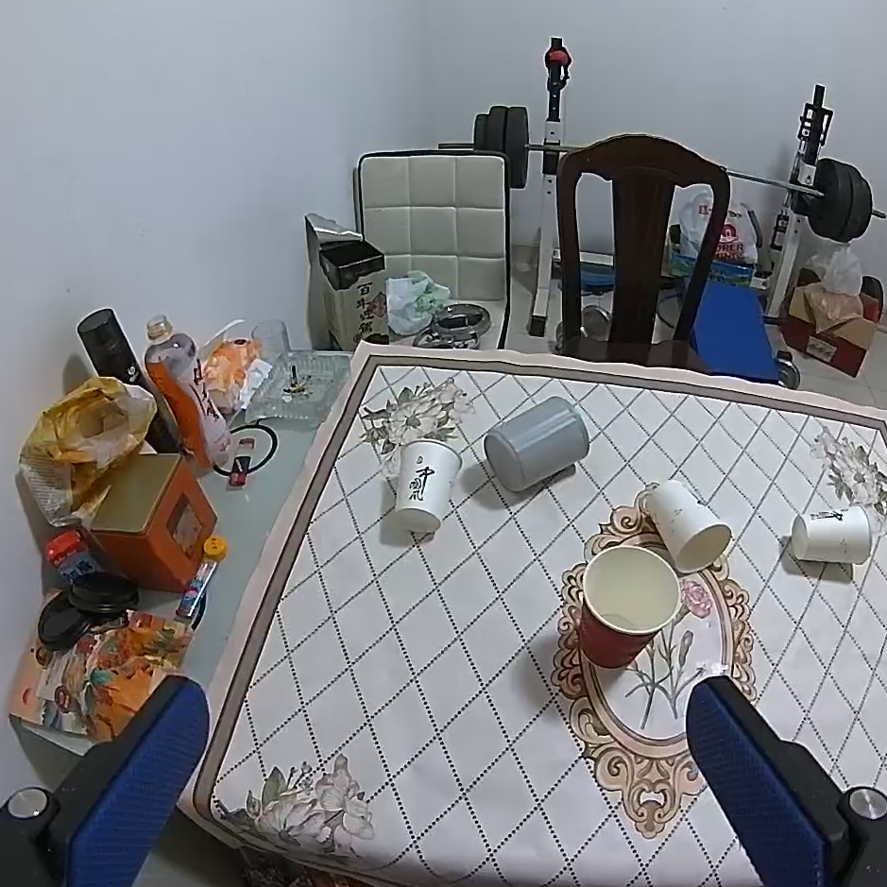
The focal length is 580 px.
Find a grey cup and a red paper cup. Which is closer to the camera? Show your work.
Grey cup: pixel (536, 443), depth ≈ 65.7 cm
Red paper cup: pixel (625, 606), depth ≈ 48.3 cm
Compare the depths: 48.3 < 65.7
Closer: red paper cup
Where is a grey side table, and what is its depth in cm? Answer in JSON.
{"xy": [263, 518], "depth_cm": 71.2}
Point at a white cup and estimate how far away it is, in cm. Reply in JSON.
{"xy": [689, 523], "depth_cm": 58.1}
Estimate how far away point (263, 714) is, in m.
0.542
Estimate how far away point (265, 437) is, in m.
0.803
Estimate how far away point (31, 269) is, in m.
0.508
